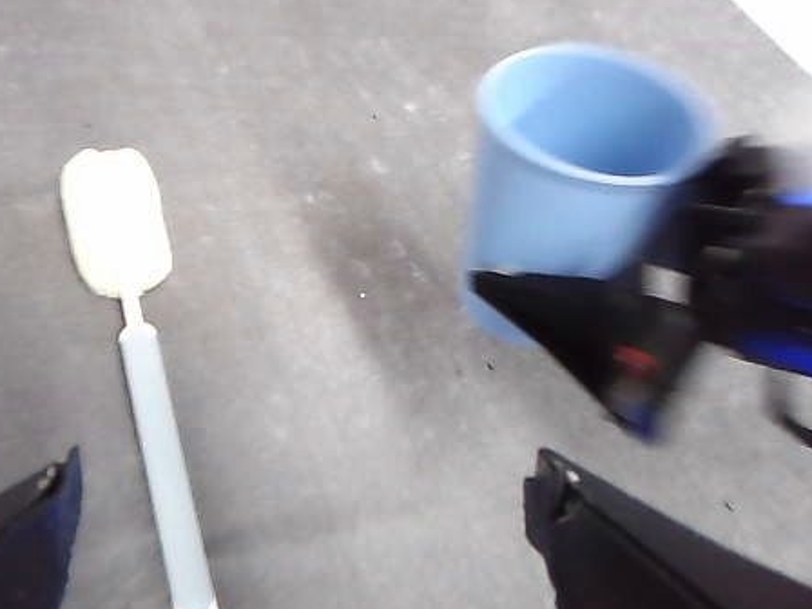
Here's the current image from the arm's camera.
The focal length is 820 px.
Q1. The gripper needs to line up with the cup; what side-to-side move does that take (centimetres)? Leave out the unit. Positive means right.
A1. 12.4

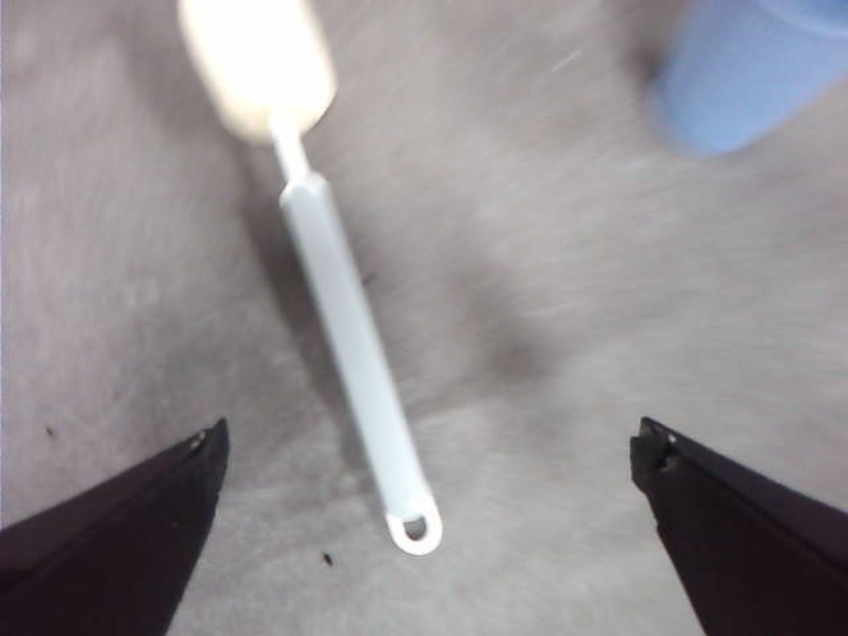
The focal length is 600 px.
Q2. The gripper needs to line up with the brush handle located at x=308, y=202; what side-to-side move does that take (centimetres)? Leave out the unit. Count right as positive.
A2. -5.6

